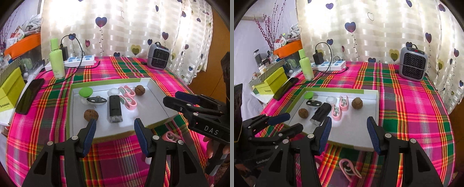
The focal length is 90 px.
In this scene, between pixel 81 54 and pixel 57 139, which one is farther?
pixel 81 54

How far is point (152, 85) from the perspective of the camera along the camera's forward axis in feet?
0.85

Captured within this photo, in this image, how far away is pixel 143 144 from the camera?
2.87 inches

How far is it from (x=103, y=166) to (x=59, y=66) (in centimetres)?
31.3

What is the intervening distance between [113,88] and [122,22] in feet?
1.35

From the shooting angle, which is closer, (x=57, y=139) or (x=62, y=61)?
(x=57, y=139)

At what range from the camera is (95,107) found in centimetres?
20.6

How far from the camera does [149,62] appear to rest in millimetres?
389

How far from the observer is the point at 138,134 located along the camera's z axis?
93 mm

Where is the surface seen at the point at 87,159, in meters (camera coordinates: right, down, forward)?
(-0.048, 0.109, 0.123)

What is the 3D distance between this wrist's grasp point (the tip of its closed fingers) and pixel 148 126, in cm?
6.8

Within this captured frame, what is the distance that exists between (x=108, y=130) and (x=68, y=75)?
0.26 m

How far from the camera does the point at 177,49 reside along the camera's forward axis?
49.7cm

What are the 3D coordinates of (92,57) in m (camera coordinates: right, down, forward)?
(-0.107, -0.191, 0.378)

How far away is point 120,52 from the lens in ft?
1.62

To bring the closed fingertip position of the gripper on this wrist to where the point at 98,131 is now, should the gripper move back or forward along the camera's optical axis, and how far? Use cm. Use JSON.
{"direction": "forward", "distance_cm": 3.6}

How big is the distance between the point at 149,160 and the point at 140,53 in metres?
0.58

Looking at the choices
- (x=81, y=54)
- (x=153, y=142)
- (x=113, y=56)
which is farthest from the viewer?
(x=113, y=56)

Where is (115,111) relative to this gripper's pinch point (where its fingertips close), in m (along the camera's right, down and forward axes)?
(0.002, -0.007, 0.050)

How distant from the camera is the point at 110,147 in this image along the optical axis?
14.6cm

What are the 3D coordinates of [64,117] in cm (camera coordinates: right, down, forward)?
(-11.6, 4.7, 17.7)

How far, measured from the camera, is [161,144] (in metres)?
0.06

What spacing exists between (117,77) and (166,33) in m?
0.55

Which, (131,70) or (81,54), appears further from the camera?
(81,54)

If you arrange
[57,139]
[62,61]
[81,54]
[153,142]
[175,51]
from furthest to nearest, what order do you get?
[175,51] > [81,54] > [62,61] > [57,139] > [153,142]

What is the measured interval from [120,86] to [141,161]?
195mm

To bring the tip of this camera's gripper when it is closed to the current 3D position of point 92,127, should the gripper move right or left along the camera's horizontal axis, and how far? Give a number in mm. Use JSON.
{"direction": "left", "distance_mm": 26}
